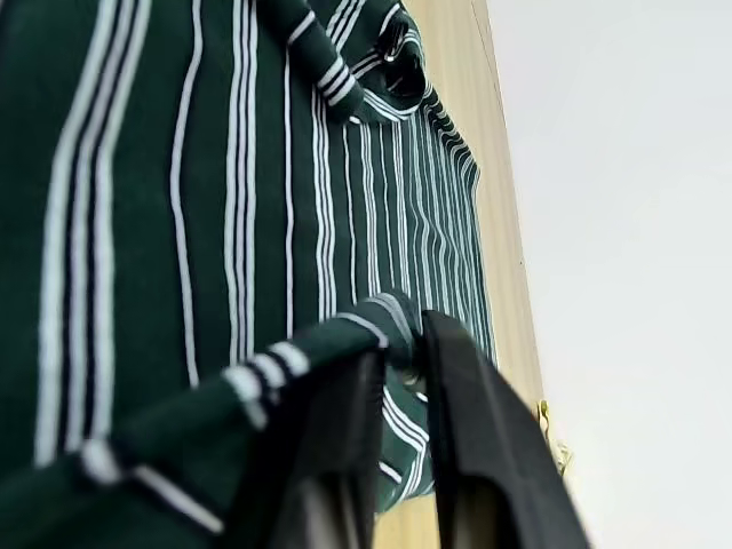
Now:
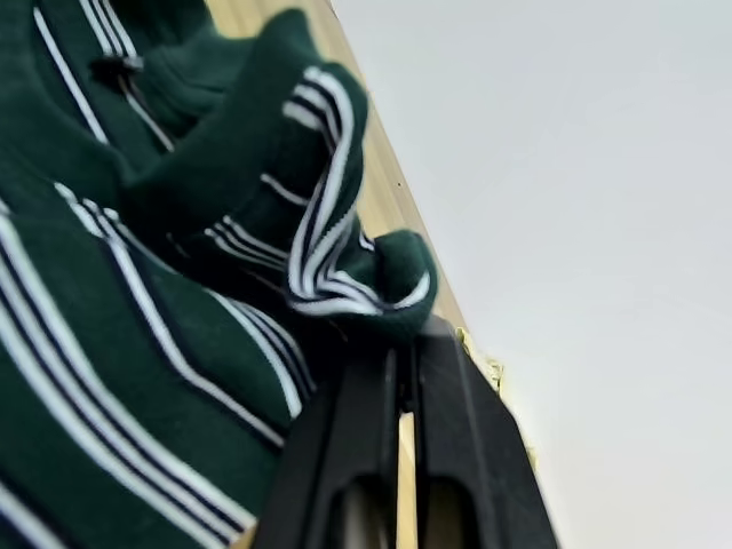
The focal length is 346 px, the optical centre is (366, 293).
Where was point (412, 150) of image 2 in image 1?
[552, 247]
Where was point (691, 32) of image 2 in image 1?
out of view
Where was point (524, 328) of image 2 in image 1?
[620, 429]
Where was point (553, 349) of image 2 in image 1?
[644, 458]
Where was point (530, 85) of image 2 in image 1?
[674, 224]
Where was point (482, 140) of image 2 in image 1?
[619, 255]
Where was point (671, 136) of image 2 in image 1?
out of view
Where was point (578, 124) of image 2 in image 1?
[712, 266]
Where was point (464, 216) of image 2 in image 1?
[586, 313]
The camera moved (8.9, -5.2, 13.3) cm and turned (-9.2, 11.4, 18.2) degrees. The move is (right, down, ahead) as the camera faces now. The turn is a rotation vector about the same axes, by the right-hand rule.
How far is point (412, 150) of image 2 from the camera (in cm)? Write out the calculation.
Same point in image 1: (552, 247)
Lens distortion: small
Corrected for the turn = (552, 247) rotated by (9.2, -11.4, -18.2) degrees = (447, 151)
Parallax in x = 447 − 412 = 35 px
Pixels from centre = 447 − 366 = 81 px
Depth = (focal length × move right − pixels from centre × move ahead) ÷ parallax = (346 × 8.9 − 81 × 13.3) ÷ 35 = (3079.4 − 1077.3) ÷ 35 = 2002.1 ÷ 35 = 57.2 cm
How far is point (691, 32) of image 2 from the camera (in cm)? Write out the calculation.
Same point in image 1: out of view, so can't triangulate
Estimated depth ≈ 43.2 cm
